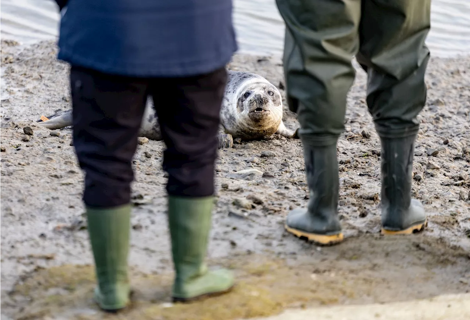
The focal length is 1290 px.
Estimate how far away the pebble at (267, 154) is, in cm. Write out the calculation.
Opposite edges: (260, 155), (276, 154)
Actual size ≈ 12.4 cm
Apparent size = √((276 − 260)² + (155 − 154)²) = 16 px
Depth = focal length × actual size ÷ apparent size = 1290 × 12.4 ÷ 16 = 999.8 cm
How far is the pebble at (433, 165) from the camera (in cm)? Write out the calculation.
Opposite edges: (426, 165), (439, 166)
Actual size ≈ 10.2 cm
Apparent size = √((439 − 426)² + (166 − 165)²) = 13 px
Depth = focal length × actual size ÷ apparent size = 1290 × 10.2 ÷ 13 = 1012.2 cm
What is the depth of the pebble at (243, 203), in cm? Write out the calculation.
Opposite edges: (232, 201), (253, 206)
Actual size ≈ 12.4 cm
Apparent size = √((253 − 232)² + (206 − 201)²) = 22 px
Depth = focal length × actual size ÷ apparent size = 1290 × 12.4 ÷ 22 = 727.1 cm
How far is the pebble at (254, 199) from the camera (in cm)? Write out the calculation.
Opposite edges: (248, 195), (262, 203)
Actual size ≈ 10.1 cm
Apparent size = √((262 − 248)² + (203 − 195)²) = 16 px
Depth = focal length × actual size ÷ apparent size = 1290 × 10.1 ÷ 16 = 814.3 cm
